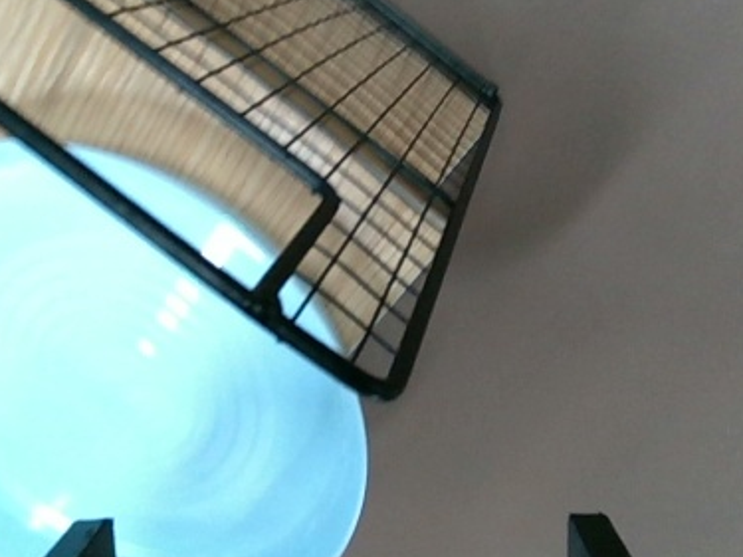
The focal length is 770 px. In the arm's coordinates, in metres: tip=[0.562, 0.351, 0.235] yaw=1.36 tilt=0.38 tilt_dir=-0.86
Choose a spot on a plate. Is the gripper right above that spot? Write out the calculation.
Plate: at (46, 377)
Where the gripper would land: (481, 177)
Gap right in the picture ≈ -0.128 m
Gap up in the picture ≈ -0.024 m
Picture right, in the arm's axes = (cos(yaw), sin(yaw)) = (cos(1.36), sin(1.36)) = (0.209, 0.978)
Picture up, in the arm's axes = (-sin(yaw), cos(yaw)) = (-0.978, 0.209)
Move = gap right × picture right + gap up × picture up = -0.128 × (0.209, 0.978) + (-0.024) × (-0.978, 0.209) = (-0.003, -0.130) m
Goal = tip + move = (0.562, 0.351) + (-0.003, -0.130) = (0.559, 0.221) m
Distance to move = √((-0.003)² + (-0.130)²) = 0.130 m
Lined up (within 0.02 m)? 0.130 ≥ 0.02, so no
